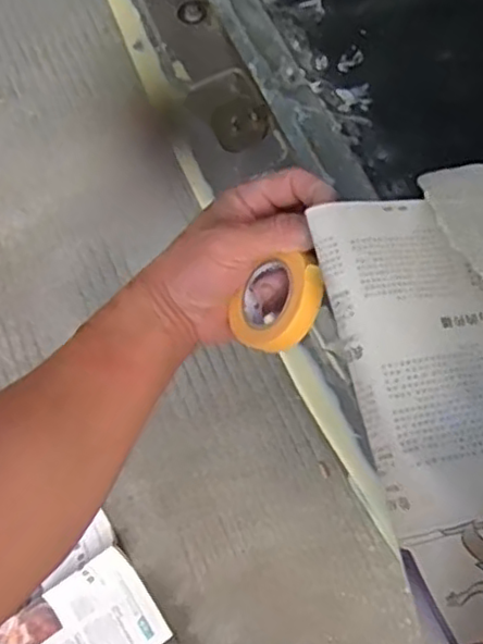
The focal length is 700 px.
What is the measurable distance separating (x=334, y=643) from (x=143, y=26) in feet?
3.420

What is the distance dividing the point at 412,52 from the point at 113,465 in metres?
0.736

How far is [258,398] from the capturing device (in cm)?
135.1

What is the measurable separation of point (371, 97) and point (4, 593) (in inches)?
29.70

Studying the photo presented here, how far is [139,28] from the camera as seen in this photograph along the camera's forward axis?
1.065 metres

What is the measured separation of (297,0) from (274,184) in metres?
0.667

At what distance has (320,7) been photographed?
38.07 inches

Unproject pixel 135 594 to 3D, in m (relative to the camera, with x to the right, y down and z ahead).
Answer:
(-0.186, 0.483, 1.246)

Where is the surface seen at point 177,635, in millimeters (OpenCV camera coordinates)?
(-110, 549, 1222)

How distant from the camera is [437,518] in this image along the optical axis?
0.332m

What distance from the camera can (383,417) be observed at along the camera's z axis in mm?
348

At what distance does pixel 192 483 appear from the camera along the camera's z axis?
1.313 meters

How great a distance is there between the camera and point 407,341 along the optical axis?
1.174 feet

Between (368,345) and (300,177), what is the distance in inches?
4.61

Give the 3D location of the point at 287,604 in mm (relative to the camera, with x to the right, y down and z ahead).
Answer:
(82, 496, 1213)

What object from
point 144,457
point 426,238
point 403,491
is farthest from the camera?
point 144,457

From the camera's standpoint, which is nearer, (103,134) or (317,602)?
(317,602)

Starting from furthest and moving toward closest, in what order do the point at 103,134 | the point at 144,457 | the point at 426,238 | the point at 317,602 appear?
the point at 103,134, the point at 144,457, the point at 317,602, the point at 426,238

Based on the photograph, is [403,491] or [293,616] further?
[293,616]

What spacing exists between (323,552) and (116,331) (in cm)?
93.3

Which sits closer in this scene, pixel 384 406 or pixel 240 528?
pixel 384 406

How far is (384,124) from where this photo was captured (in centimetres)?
88.8

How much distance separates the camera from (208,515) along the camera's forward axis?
129.2cm
